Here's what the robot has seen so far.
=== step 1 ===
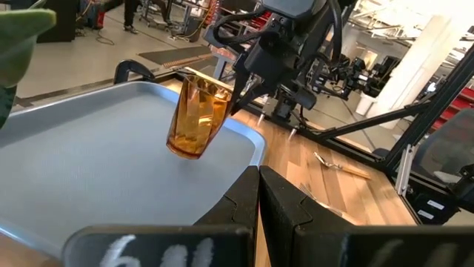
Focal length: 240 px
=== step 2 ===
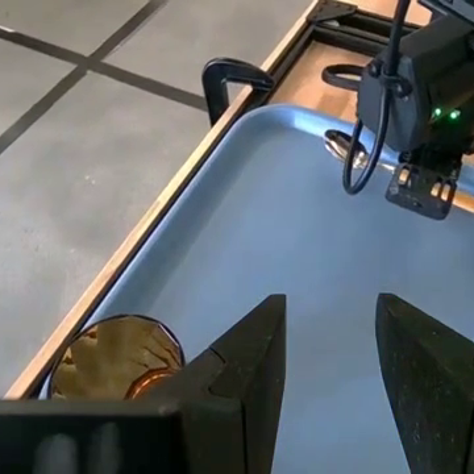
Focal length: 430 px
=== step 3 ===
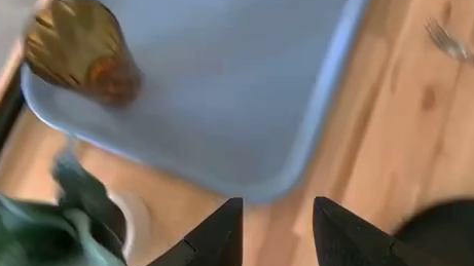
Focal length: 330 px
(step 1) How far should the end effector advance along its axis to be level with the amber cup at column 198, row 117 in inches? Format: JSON {"answer_in": 9.7}
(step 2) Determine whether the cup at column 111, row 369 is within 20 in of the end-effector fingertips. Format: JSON {"answer": true}
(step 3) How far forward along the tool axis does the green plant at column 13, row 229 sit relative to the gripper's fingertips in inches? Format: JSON {"answer_in": 3.8}
